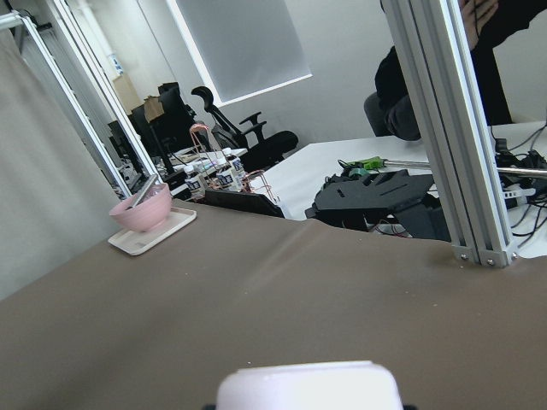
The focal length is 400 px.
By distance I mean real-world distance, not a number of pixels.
A straight line from the spot at pixel x=460, y=91 to the spot at pixel x=73, y=139 would be 180.4 cm long.
The range from the camera to the spot at pixel x=201, y=222 is 108.8 cm.
By my estimate, the spot at pixel x=490, y=164 is 42.3 cm from the camera.
distance from the spot at pixel x=201, y=222 to the spot at pixel x=461, y=124 is roughly 79.6 cm
From the lens, the spot at pixel x=460, y=91 is about 39.4 cm away.
The spot at pixel x=448, y=326 has a depth from the camera of 42.4 cm.
